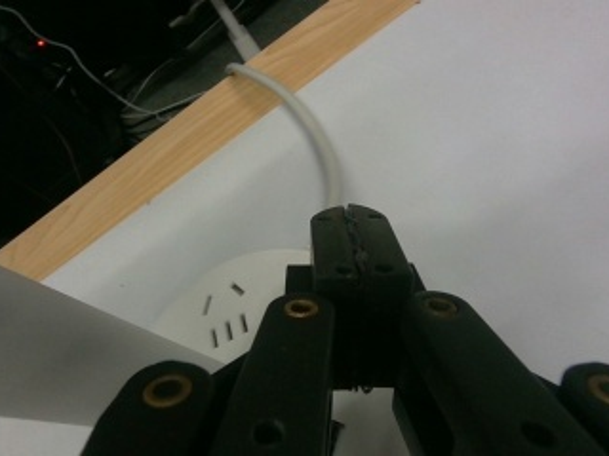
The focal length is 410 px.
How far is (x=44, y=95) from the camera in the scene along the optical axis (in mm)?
1232

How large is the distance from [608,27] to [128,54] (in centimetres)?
182.5

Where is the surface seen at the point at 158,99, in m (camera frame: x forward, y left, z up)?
(1.671, 0.589, 0.520)

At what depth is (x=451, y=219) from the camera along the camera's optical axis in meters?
0.165

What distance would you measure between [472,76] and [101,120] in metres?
1.705

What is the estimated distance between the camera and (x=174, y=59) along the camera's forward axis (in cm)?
177.7

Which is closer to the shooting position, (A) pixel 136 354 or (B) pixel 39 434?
(A) pixel 136 354

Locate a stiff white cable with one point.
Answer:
(316,143)

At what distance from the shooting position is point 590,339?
0.414 ft

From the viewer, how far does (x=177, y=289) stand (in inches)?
8.16

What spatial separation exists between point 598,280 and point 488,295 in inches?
1.33

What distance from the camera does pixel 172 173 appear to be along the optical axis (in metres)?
0.284

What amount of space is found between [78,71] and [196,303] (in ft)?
5.816

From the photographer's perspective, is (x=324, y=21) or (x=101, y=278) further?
(x=324, y=21)

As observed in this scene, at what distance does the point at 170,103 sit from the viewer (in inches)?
63.94

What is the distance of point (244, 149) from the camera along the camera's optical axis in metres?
0.237

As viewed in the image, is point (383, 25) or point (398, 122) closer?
point (398, 122)

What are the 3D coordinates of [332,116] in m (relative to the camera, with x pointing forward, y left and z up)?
(0.223, -0.015, 0.060)
